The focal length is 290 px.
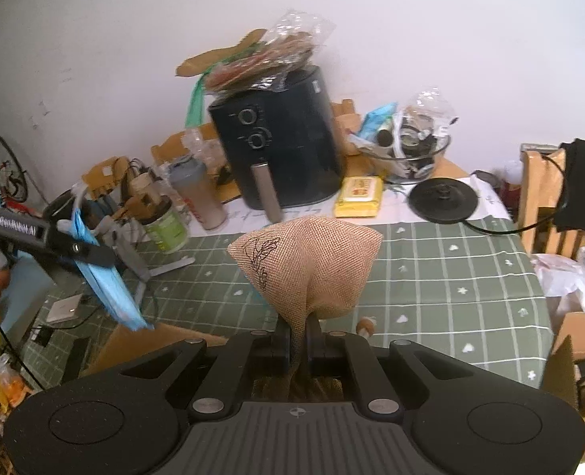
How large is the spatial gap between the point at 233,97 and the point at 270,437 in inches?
24.12

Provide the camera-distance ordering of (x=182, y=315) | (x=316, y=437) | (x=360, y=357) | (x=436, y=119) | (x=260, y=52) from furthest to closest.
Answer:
(x=436, y=119), (x=182, y=315), (x=260, y=52), (x=360, y=357), (x=316, y=437)

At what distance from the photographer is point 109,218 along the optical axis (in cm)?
52.6

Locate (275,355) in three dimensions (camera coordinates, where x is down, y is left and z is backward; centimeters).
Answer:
(3.8, 0.6, -9.2)

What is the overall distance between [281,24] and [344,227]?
1.641ft

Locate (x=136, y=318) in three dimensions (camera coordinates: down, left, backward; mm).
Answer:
(71, 139, -234)

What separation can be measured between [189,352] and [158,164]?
1.18m

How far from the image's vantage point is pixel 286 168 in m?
0.61

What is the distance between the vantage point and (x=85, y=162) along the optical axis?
4.249ft

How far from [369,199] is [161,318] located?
0.48 meters

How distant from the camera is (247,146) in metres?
0.59

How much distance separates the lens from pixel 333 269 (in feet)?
0.46

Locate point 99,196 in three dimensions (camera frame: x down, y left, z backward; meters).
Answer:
(-0.228, 1.029, -1.353)

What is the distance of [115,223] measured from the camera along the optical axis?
0.54 m

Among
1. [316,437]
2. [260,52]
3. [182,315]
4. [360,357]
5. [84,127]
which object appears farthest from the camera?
[84,127]

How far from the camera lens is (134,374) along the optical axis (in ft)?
0.22

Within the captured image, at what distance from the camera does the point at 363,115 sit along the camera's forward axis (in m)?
0.82

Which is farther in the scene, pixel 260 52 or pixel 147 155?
pixel 147 155

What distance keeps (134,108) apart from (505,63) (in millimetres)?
1305

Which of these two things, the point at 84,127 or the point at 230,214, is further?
the point at 84,127

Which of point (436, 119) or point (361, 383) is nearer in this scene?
point (361, 383)

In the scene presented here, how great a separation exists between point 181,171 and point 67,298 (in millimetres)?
516

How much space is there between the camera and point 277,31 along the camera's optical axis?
0.45 meters
